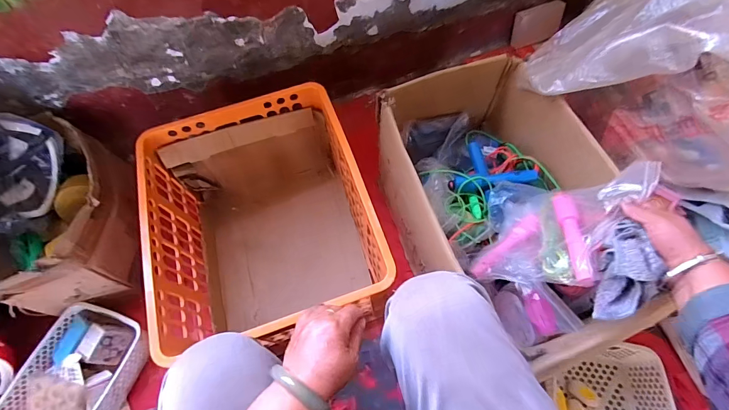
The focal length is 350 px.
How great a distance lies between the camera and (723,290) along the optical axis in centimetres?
34.8

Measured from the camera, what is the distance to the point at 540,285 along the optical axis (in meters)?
0.615

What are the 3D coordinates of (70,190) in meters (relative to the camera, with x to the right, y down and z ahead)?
(-0.654, -0.031, 0.786)

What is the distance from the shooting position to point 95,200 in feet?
2.261

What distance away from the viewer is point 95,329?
2.479 feet

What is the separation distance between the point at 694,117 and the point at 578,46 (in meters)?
0.232

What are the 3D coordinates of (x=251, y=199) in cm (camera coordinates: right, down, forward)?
(-30.3, -1.6, 94.4)

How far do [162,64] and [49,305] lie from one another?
0.581 meters

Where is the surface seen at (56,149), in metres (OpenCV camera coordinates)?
(-0.665, -0.120, 0.764)

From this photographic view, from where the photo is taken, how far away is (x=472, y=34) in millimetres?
1121

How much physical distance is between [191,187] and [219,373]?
0.598 m

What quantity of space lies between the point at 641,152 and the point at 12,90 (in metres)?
1.306

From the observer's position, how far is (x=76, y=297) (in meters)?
0.766

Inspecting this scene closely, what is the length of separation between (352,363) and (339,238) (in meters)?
0.529

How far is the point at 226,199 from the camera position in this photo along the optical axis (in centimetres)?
93.7

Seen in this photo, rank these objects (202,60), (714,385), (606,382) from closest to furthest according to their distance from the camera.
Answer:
(714,385) < (606,382) < (202,60)

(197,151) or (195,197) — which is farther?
(195,197)

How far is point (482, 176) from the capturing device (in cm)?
72.6

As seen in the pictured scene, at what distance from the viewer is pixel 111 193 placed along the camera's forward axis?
78.1cm

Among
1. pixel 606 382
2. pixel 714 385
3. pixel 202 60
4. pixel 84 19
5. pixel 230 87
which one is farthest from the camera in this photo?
pixel 230 87

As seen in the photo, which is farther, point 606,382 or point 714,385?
point 606,382

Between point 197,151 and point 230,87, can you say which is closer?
point 197,151

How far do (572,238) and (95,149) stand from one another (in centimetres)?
93.7
